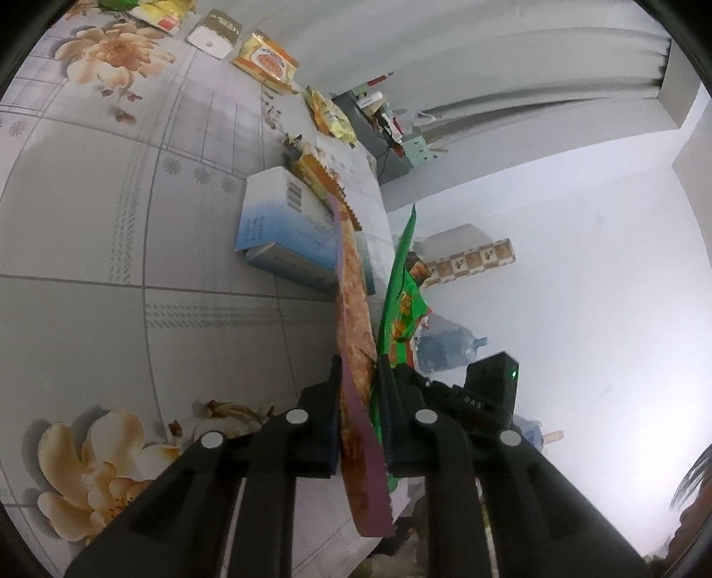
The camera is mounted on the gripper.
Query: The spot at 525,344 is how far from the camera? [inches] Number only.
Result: 60
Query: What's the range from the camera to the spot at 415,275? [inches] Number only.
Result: 60
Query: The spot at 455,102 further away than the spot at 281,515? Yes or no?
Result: yes
